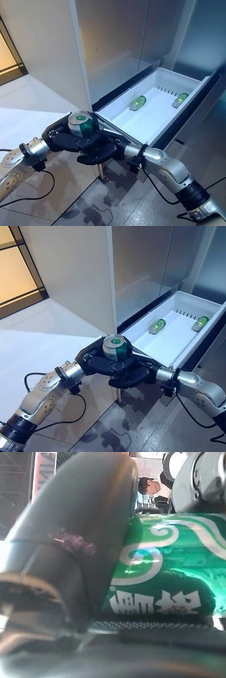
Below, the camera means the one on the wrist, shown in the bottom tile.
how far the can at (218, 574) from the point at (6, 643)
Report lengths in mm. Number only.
77
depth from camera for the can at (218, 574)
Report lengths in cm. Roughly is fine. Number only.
7
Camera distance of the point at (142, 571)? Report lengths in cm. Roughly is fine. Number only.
7
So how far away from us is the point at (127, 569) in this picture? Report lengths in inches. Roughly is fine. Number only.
3
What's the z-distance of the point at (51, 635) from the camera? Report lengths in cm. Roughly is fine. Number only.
5
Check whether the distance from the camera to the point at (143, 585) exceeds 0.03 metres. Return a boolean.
true
